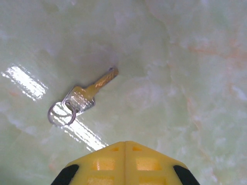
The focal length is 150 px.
The gripper needs to line up with the loose brass key at pixel (91, 92); what side-to-side move does that take, in centimeters? Roughly is fine. -> Left by 3 cm.
Estimate how much forward motion is left before the fingertips come level with the loose brass key at pixel (91, 92). Use centimeters. Roughly is fine. -> 4 cm.
